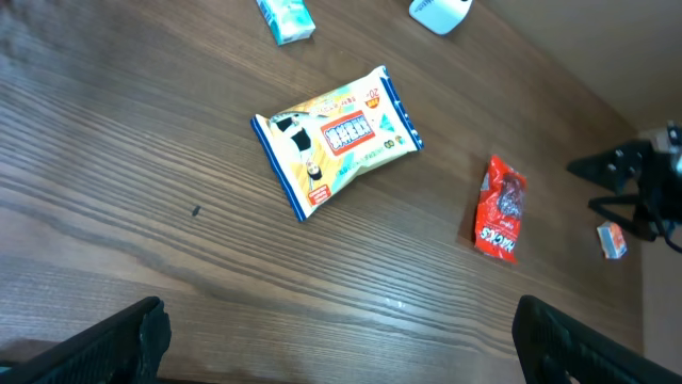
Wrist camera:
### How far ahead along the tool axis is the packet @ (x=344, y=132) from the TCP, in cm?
36.9

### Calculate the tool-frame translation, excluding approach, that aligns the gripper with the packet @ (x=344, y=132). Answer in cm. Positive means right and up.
(0.3, -5.7)

